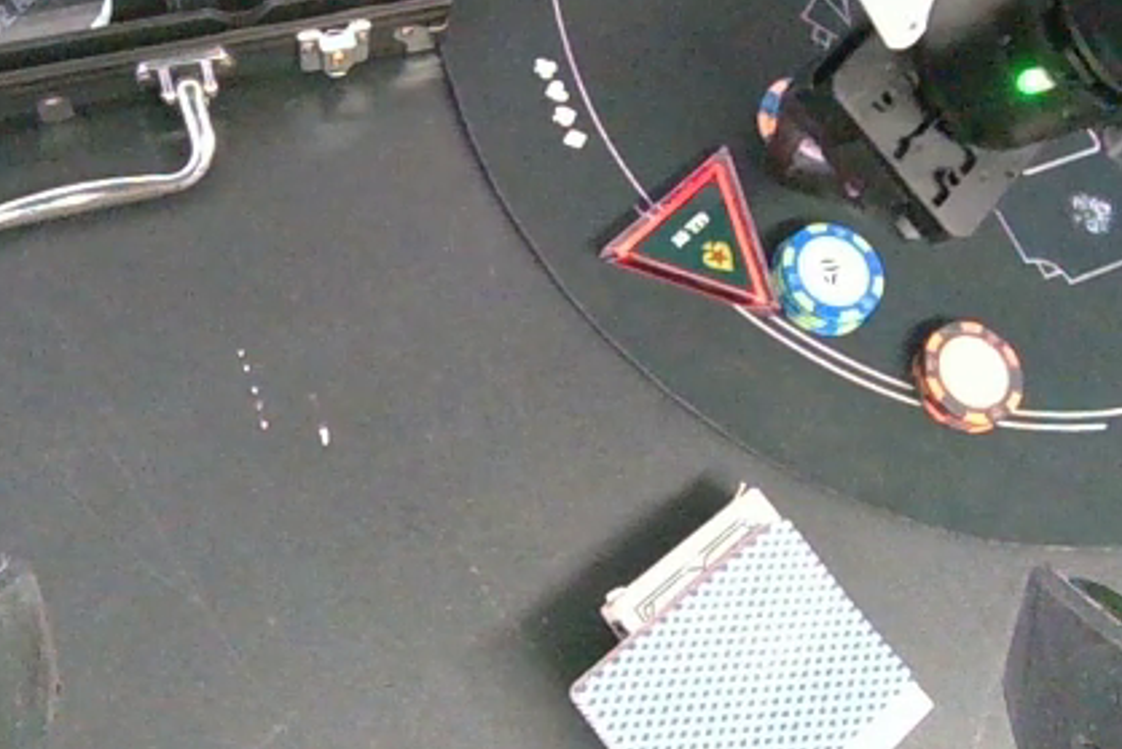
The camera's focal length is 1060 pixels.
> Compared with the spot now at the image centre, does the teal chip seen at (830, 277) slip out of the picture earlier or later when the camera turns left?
earlier
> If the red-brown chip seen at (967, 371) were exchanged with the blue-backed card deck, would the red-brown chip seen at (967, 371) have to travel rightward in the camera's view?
no
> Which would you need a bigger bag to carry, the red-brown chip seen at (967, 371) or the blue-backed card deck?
the blue-backed card deck
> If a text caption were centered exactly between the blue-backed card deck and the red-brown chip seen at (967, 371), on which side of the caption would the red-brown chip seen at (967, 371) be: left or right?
right
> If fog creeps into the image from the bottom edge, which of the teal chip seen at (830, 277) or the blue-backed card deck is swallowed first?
the blue-backed card deck
